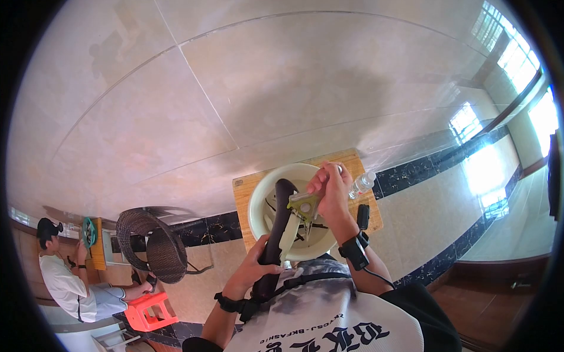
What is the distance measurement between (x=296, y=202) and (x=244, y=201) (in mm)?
427

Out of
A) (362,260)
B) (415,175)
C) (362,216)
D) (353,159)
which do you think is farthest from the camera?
(415,175)

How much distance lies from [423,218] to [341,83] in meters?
1.757

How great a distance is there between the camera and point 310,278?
428 millimetres

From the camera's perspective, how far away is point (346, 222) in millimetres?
357

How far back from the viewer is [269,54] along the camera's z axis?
280mm

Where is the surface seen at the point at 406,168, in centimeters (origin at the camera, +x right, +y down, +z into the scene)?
(131.8, -7.8, 161.3)

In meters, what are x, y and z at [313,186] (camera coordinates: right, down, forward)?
(0.068, 0.023, 0.397)

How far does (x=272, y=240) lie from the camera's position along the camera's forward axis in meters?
0.406

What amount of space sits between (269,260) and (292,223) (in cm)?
10.5

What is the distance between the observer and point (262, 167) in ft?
2.591

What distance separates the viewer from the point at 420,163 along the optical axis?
1637 millimetres

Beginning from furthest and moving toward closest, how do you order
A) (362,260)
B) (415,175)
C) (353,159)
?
1. (415,175)
2. (353,159)
3. (362,260)

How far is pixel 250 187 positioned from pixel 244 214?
4.78 inches

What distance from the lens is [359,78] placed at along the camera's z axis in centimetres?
39.0

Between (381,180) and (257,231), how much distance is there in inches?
55.42

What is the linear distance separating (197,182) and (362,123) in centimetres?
75.3

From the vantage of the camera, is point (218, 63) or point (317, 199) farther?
point (317, 199)

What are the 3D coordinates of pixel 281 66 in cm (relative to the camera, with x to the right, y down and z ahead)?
(-0.2, -21.8, 31.7)

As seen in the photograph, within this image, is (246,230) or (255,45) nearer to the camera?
(255,45)

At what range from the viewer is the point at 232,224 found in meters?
1.525

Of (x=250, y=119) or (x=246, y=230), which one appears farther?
(x=246, y=230)

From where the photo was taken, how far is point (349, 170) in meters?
0.814
